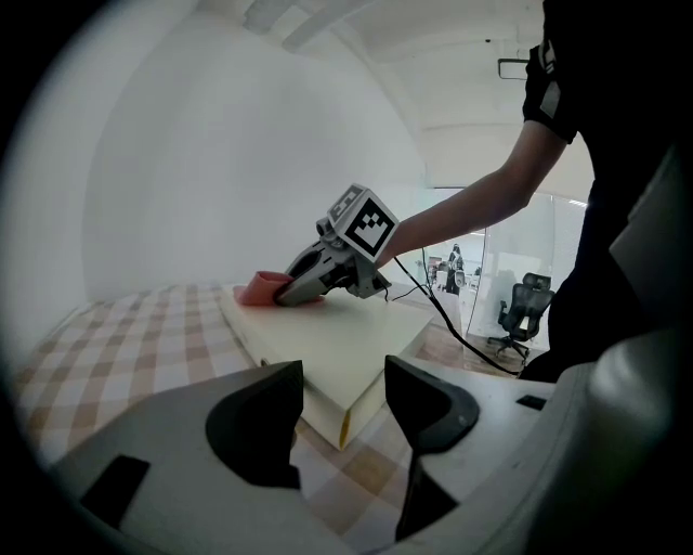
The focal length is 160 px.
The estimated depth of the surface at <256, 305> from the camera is 216 mm.
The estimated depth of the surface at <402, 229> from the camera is 249 mm.
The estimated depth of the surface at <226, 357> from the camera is 180 mm.
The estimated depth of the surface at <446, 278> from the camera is 2526 mm.
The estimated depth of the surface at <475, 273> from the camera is 2217 mm.
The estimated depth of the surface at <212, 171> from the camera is 389 mm.
